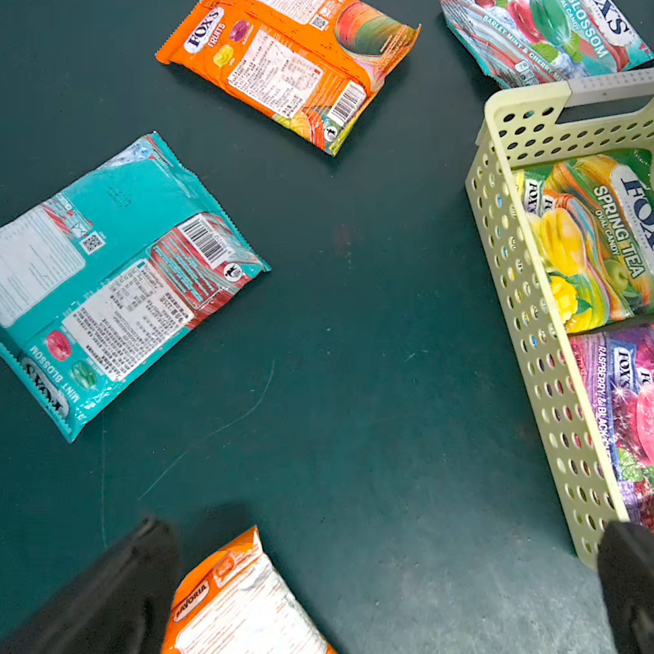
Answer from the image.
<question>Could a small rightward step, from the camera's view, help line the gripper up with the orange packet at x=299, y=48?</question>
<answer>No.</answer>
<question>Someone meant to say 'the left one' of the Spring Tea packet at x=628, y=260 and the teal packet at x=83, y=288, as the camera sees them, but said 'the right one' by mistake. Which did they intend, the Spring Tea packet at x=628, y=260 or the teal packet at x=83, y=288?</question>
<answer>The teal packet.</answer>
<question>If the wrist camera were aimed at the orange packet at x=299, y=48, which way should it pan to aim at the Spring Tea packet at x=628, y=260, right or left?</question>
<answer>Right.</answer>
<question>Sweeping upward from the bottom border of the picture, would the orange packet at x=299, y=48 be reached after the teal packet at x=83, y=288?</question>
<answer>Yes.</answer>
